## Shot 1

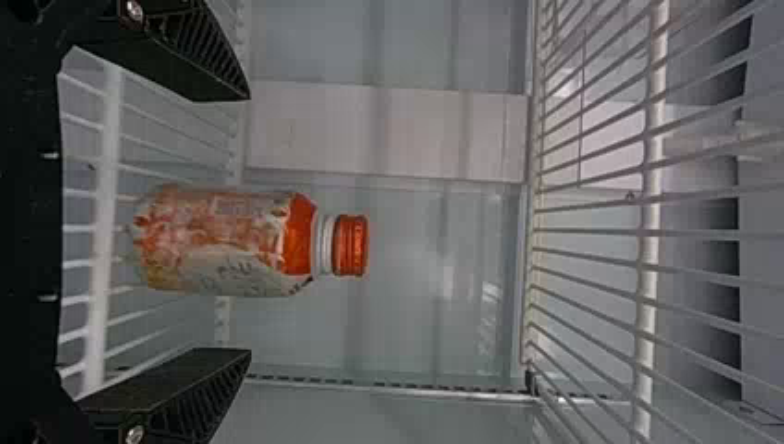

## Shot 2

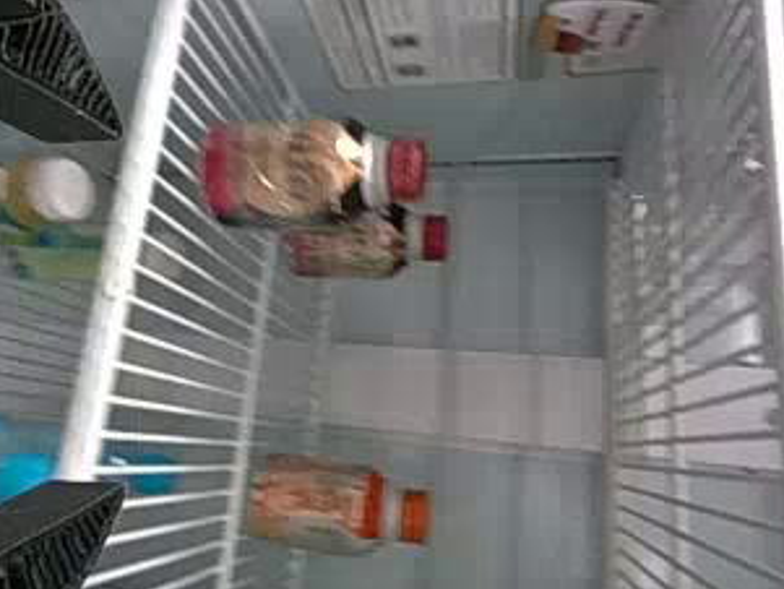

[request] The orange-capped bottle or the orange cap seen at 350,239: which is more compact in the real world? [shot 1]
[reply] the orange cap
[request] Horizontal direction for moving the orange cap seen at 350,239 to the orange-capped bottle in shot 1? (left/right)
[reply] left
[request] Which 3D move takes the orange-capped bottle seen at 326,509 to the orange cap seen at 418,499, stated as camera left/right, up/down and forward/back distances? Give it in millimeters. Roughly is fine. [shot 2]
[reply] 64 millimetres to the right, 5 millimetres up, 5 millimetres forward
